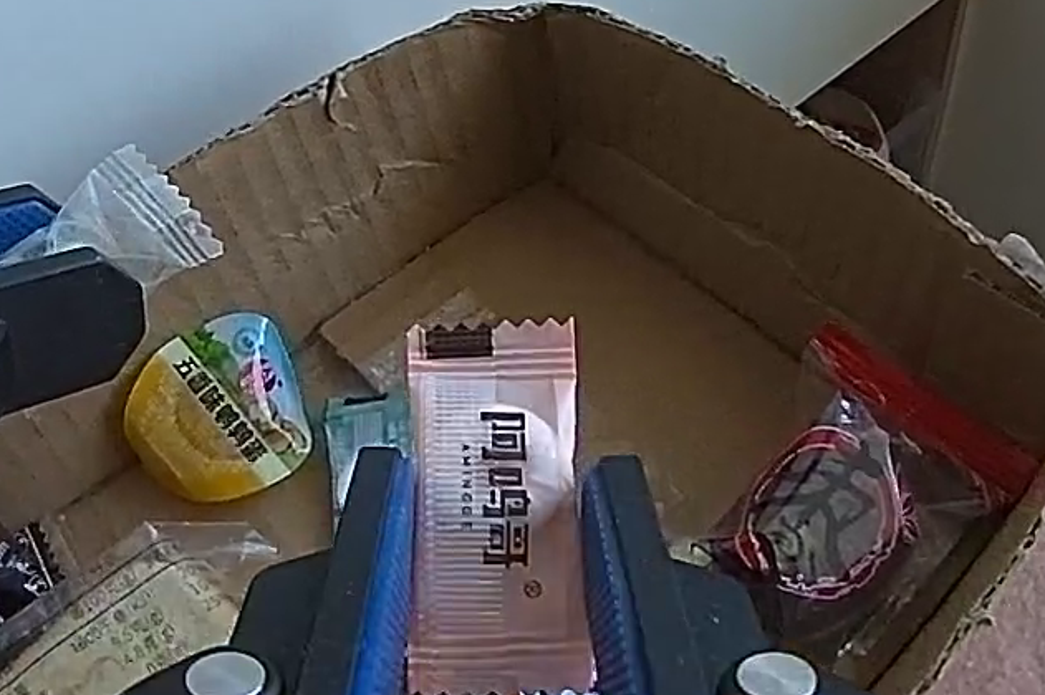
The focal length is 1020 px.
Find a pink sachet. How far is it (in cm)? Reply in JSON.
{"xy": [484, 386], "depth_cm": 12.9}
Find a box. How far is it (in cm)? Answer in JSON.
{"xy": [512, 162], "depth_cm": 27.0}
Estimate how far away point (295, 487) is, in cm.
22.3
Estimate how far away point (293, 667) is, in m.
0.081
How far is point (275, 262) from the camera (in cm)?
23.7
